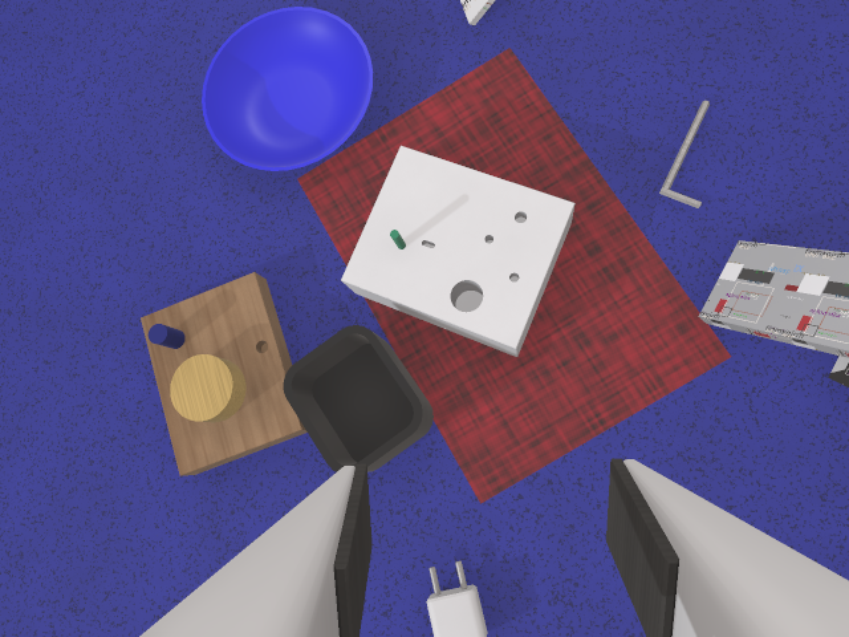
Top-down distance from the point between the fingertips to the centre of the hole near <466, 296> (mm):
118
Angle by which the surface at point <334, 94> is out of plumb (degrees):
88
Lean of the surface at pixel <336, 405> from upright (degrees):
90
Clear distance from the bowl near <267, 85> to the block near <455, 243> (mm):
45
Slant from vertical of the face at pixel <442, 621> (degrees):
88
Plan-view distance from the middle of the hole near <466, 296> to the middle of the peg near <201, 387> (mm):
203
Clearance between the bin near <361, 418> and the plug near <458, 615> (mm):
78
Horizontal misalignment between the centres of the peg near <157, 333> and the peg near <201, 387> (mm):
54
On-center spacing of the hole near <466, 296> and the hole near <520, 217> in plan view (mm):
68
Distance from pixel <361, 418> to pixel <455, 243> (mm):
148
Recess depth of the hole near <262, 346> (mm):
10
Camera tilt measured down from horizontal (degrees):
76
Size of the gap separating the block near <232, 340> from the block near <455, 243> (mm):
66
